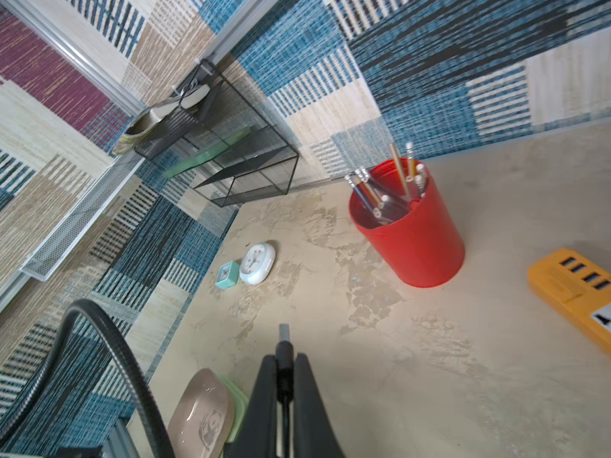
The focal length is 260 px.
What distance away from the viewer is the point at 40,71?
0.61 meters

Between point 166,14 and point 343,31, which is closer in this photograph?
point 343,31

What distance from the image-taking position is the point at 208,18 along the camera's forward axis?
0.47 metres

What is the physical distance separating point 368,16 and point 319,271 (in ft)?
1.39

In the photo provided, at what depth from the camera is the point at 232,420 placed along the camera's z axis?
420 mm

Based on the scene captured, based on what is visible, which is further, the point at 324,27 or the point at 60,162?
the point at 60,162

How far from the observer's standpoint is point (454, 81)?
0.44 metres

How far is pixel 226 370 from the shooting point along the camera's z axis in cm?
55.5

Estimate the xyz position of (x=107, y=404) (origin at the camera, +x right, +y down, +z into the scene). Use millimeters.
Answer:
(-564, 465, 695)

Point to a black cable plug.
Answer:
[283,348]

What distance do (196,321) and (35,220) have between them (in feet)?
1.54

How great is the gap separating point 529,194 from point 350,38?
1.163ft

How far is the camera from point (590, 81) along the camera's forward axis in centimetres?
37.9

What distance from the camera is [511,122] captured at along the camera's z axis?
455 millimetres

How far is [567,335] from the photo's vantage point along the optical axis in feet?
0.95

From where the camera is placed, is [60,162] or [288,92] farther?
[60,162]

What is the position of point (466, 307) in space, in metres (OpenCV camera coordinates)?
(0.212, 0.097, 0.358)

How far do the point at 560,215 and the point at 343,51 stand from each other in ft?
1.29

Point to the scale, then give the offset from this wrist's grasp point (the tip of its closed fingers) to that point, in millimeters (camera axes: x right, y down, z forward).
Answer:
(256, 264), offset (-119, 34, 551)
